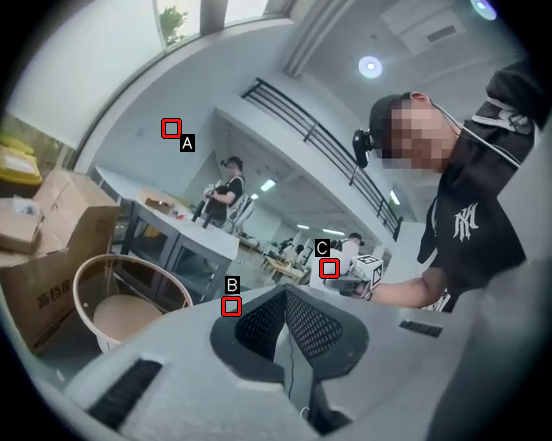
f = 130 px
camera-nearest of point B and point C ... point B
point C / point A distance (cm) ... 206.5
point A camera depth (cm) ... 111.4
